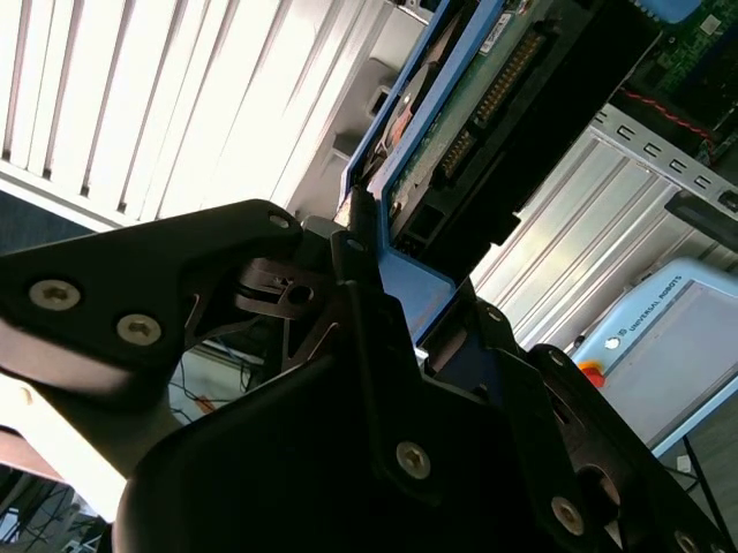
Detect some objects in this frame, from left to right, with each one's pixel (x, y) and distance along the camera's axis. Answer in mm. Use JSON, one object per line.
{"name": "green circuit board", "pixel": [445, 143], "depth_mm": 128}
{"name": "green circuit board", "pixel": [684, 44], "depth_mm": 388}

